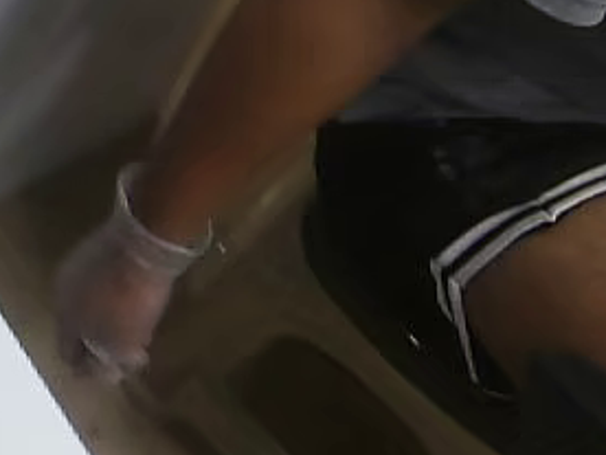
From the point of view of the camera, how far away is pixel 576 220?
0.516 m

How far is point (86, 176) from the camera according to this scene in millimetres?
1042

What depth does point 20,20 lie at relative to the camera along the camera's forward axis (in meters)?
0.649

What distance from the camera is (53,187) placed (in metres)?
1.026

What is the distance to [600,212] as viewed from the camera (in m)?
0.517

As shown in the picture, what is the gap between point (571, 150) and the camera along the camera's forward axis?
535 mm

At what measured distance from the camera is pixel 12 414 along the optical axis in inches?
16.52
